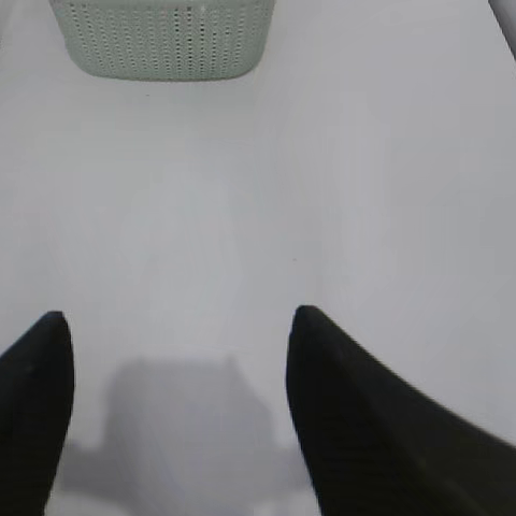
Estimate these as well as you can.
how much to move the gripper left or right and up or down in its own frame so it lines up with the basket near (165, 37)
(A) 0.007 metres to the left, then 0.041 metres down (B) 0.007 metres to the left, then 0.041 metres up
B
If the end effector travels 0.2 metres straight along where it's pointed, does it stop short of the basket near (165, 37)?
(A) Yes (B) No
A
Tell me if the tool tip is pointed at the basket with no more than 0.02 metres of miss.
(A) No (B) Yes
A
